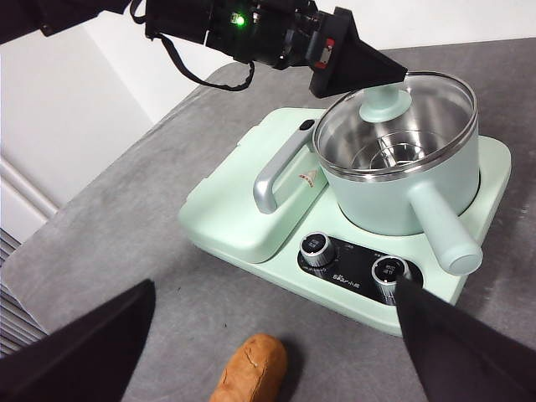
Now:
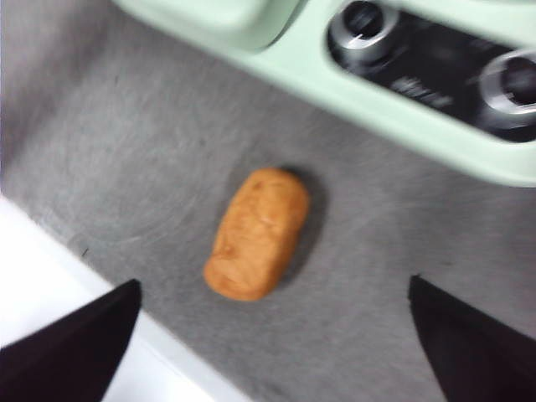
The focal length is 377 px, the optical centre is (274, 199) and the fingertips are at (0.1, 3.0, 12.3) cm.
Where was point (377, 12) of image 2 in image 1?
[322, 238]
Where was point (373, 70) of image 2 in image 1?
[322, 271]
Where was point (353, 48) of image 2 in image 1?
[309, 257]
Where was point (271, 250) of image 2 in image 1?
[255, 383]
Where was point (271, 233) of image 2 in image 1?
[256, 371]
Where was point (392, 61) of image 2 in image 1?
[332, 265]
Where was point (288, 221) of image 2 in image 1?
[269, 364]
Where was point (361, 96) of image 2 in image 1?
[316, 285]
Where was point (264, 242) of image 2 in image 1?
[251, 377]
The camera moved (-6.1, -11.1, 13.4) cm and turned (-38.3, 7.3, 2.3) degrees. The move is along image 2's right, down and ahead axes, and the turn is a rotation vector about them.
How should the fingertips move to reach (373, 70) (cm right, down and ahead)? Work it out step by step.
Same point in image 1: (322, 271)
Lens distortion: small
With the camera's turn undone = (322, 271) rotated by (38.3, -7.3, -2.3) degrees = (272, 2)
Parallax in x = 272 - 373 = -101 px
Pixels from centre = 272 - 274 = -2 px
Depth = (focal length · move right - pixels from centre · move ahead) / parallax = (377 · (-6.1) - (-2) · 13.4) / (-101) = (-2299.7 - (-26.8)) / (-101) = -2272.9 / (-101) = 22.5 cm
Right of the camera = (x - centre x) · depth / focal length = (373 - 274) · 22.5 / 377 = 5.9 cm
Down from the camera = (y - centre y) · depth / focal length = (70 - 199) · 22.5 / 377 = -7.7 cm
Offset = (right, down, depth) - fingertips = (5.9, -7.7, 22.5) - (0.1, 3.0, 12.3) = (5.8, -10.7, 10.2) cm
Would the fingertips close on that exact spot? no
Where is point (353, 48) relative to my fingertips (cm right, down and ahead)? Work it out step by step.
Same point in image 1: (309, 257)
Lens distortion: small
With the camera's turn undone = (309, 257) rotated by (38.3, -7.3, -2.3) degrees = (257, -15)
Parallax in x = 257 - 353 = -96 px
Pixels from centre = 257 - 274 = -17 px
Depth = (focal length · move right - pixels from centre · move ahead) / parallax = (377 · (-6.1) - (-17) · 13.4) / (-96) = (-2299.7 - (-227.8)) / (-96) = -2071.9 / (-96) = 21.6 cm
Right of the camera = (x - centre x) · depth / focal length = (353 - 274) · 21.6 / 377 = 4.5 cm
Down from the camera = (y - centre y) · depth / focal length = (48 - 199) · 21.6 / 377 = -8.7 cm
Offset = (right, down, depth) - fingertips = (4.5, -8.7, 21.6) - (0.1, 3.0, 12.3) = (4.4, -11.7, 9.3) cm
Would the fingertips close on that exact spot? no
